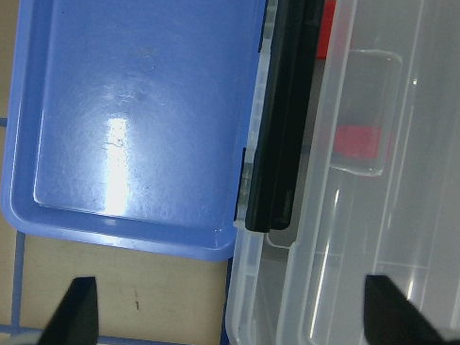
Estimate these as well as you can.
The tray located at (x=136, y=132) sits 32.8 cm from the gripper's fingertips.
